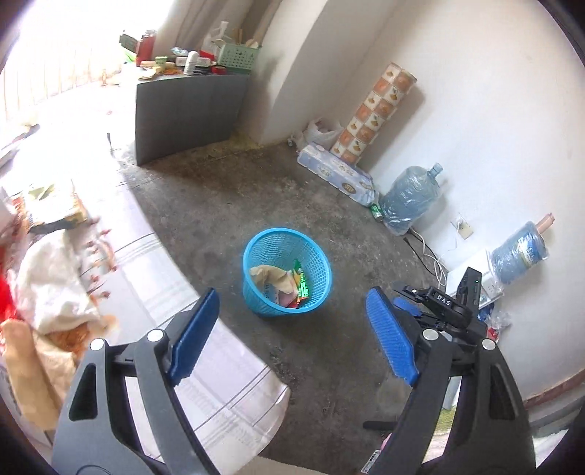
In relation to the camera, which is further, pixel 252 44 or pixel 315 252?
pixel 252 44

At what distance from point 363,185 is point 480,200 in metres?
0.829

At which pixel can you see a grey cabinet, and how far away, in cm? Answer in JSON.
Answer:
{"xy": [187, 117], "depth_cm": 81.3}

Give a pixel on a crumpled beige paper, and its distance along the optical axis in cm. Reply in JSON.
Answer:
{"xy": [271, 276], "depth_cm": 66.6}

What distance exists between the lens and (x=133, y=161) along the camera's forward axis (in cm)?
80.3

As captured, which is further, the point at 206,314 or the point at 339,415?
the point at 339,415

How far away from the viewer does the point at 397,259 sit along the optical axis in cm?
117.9

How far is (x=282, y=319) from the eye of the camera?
28.26 inches

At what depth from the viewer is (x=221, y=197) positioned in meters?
0.906

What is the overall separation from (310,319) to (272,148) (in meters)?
0.988

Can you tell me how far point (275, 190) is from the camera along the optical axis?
107.4cm

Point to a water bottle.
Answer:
[410,197]

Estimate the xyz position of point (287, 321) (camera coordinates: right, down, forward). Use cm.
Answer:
(-2.4, 30.0, 72.2)

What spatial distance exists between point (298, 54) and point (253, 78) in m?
0.313

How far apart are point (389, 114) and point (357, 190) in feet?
1.643

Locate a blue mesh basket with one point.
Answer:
[322,263]

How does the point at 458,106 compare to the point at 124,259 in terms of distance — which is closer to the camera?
the point at 124,259

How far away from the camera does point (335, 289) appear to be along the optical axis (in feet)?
2.897

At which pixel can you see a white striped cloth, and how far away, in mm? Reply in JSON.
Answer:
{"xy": [176, 292], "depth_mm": 197}

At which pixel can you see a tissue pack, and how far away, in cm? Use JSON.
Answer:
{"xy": [336, 172], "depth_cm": 124.5}

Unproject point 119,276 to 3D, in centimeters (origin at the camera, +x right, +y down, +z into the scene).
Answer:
(-18.0, 4.5, 17.6)

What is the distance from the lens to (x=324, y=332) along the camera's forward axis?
0.751 m

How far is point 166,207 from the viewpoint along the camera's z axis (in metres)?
0.765
